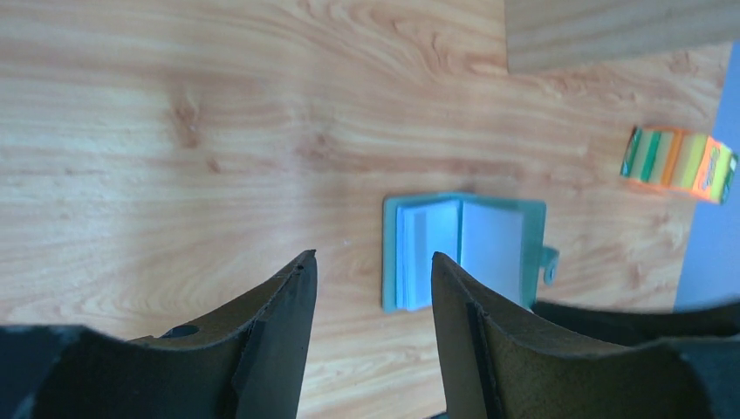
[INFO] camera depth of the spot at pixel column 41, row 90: 20 centimeters.
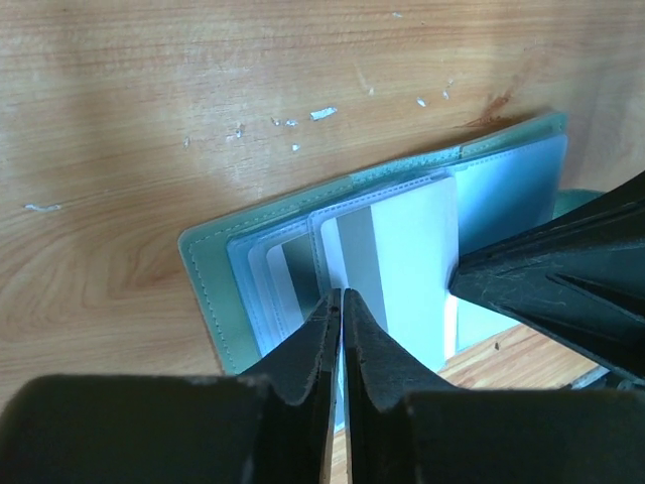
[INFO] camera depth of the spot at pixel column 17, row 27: 9 centimeters.
